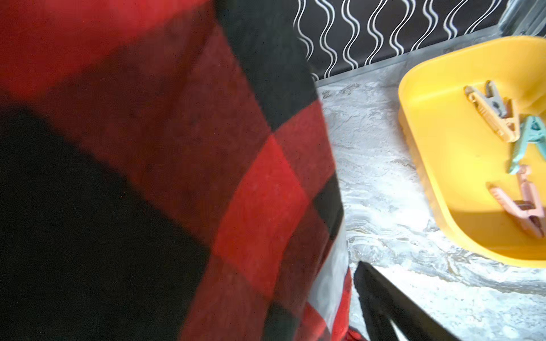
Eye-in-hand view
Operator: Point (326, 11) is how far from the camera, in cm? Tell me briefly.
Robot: The camera sees point (326, 11) at a depth of 32 cm.
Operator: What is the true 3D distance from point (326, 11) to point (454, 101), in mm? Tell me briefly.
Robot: The real-world distance between point (326, 11) and point (454, 101) is approximately 244 mm.
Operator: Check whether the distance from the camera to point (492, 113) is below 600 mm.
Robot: yes
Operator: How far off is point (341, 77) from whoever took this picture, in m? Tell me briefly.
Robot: Point (341, 77) has a depth from the camera of 0.40 m.
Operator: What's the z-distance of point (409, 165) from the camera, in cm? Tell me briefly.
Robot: The distance from the camera to point (409, 165) is 29 cm.
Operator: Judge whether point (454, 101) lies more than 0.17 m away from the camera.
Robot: yes
